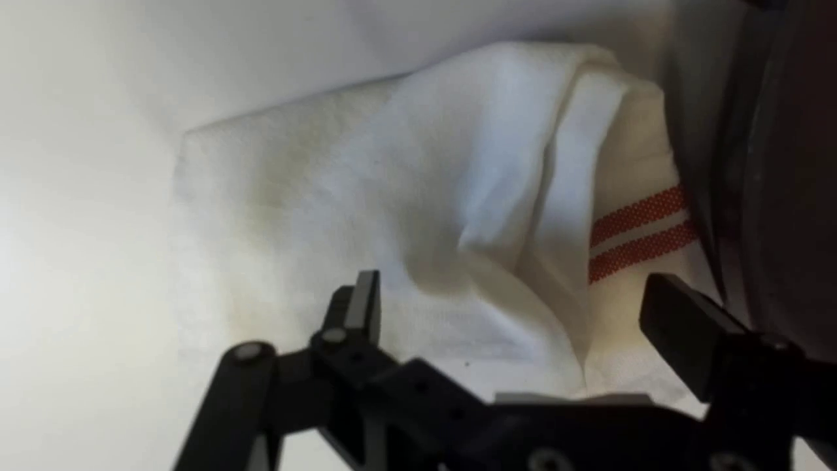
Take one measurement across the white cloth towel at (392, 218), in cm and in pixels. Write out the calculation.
Physical size ≈ 19.2 cm
Opposite edges: (175, 216), (687, 223)
Apparent size = √((687 - 175)² + (223 - 216)²) = 512 px
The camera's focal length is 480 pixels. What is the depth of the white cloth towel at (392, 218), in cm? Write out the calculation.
Depth = focal length × physical size / apparent size = 480 × 19.2 / 512 = 18.0 cm
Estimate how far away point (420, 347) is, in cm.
17.2
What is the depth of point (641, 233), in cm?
18.9
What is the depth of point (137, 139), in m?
0.179
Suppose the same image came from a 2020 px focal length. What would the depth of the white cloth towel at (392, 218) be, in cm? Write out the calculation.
Depth = focal length × physical size / apparent size = 2020 × 19.2 / 512 = 75.8 cm
